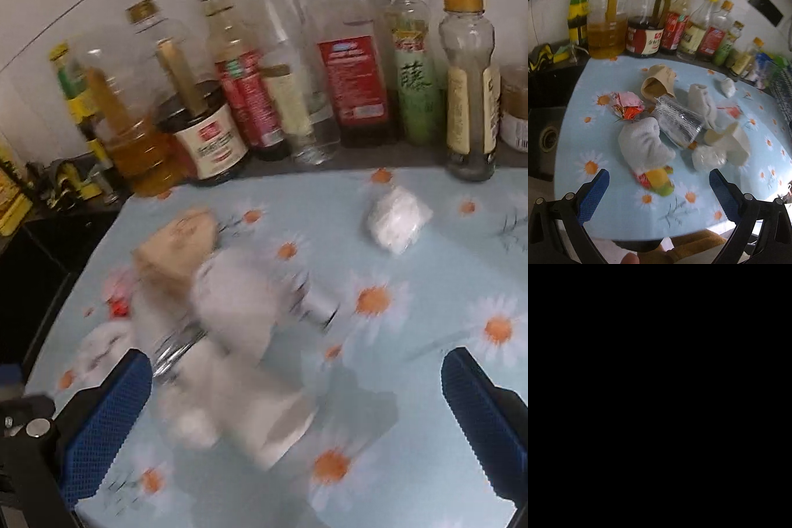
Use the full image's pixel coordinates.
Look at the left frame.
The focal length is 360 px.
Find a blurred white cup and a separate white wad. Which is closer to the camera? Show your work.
Blurred white cup: pixel (257, 416), depth ~ 19.1 cm
Separate white wad: pixel (396, 218), depth ~ 29.0 cm
Compare the depths: 19.1 < 29.0
Closer to the camera: blurred white cup
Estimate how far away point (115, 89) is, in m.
0.384
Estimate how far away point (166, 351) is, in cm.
26.2
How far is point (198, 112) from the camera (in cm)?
38.5
